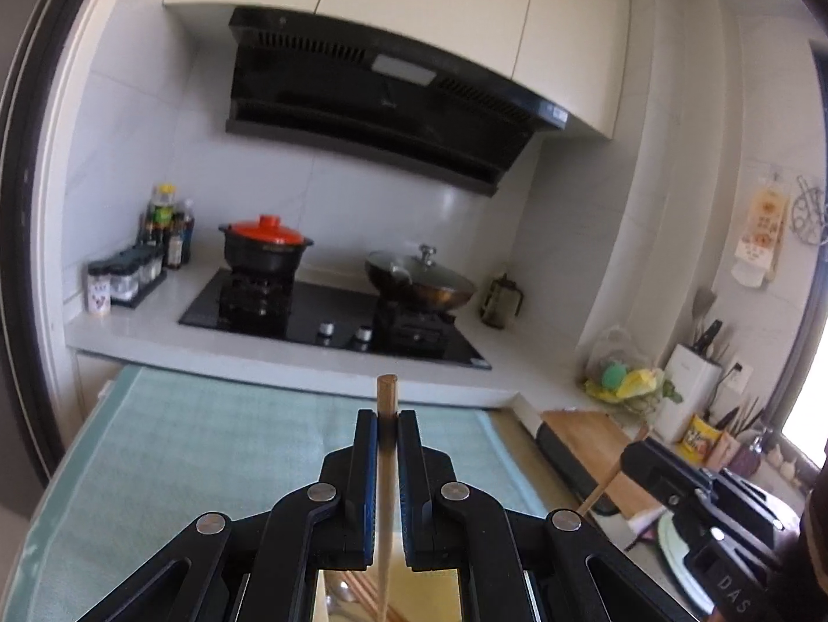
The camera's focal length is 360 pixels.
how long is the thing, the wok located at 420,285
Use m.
~0.295 metres

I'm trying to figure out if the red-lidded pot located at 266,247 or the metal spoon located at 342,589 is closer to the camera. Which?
the metal spoon

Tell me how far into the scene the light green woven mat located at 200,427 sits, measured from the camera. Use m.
~0.516 metres

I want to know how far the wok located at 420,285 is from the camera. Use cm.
~85.1 centimetres

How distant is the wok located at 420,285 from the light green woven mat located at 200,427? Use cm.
~57.6 centimetres

